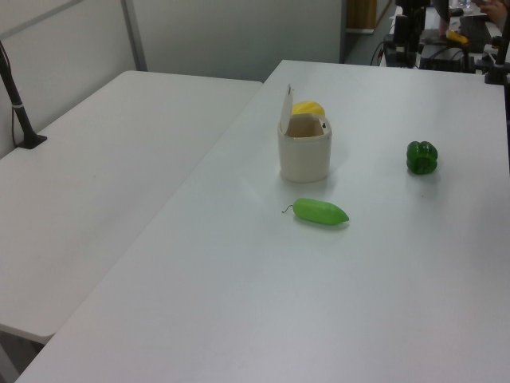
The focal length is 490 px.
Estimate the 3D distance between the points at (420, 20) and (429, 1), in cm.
5.0
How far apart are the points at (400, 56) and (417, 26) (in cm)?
9.7
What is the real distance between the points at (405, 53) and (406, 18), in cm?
7.9
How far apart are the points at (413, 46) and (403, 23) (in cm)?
13.7
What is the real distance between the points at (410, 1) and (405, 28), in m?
0.06
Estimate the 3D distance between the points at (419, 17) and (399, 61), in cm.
10.3
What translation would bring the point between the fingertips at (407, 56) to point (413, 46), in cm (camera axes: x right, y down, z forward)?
2.1, -3.0, 2.5
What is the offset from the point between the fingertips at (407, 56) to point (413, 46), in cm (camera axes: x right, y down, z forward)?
2.3, -2.9, 2.4
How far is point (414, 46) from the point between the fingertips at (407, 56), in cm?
4.4
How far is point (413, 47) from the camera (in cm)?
115.1
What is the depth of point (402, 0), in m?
1.04
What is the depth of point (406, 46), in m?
1.07
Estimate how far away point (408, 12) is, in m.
1.04
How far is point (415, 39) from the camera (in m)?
1.14
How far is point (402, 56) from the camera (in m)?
1.07
